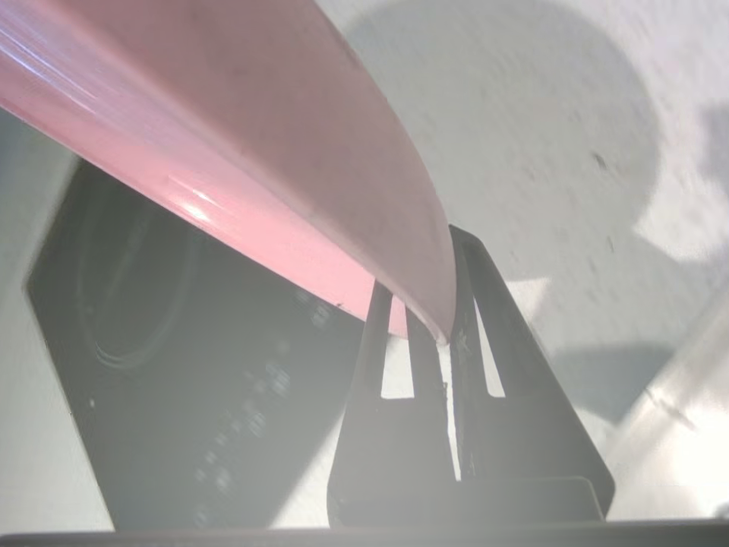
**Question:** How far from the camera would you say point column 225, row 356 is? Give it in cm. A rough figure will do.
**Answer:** 30 centimeters

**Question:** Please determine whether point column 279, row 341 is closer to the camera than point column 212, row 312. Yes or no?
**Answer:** yes

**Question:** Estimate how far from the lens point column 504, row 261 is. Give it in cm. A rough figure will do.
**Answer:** 20 centimeters

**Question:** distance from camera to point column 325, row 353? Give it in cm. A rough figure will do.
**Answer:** 25 centimeters

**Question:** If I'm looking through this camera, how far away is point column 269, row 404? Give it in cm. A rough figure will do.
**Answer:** 27 centimeters

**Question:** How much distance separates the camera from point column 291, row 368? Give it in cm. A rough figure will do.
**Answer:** 26 centimeters

